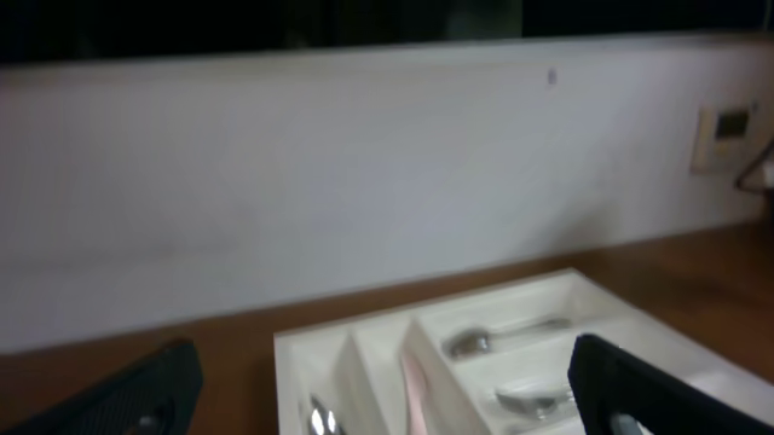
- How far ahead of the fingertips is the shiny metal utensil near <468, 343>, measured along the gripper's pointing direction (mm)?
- About 314 mm.
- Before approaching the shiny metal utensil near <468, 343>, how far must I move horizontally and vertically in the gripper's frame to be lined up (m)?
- 0.104 m to the right, 0.298 m down.
